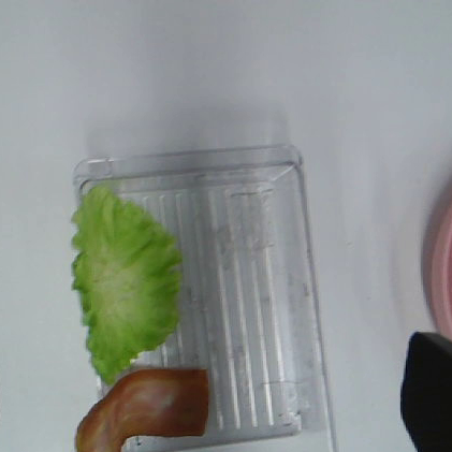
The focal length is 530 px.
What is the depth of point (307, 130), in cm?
36.4
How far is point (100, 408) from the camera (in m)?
0.286
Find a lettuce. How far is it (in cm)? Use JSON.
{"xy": [127, 276], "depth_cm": 33.8}
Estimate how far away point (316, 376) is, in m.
0.360
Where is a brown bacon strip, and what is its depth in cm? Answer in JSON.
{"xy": [155, 402], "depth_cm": 34.2}
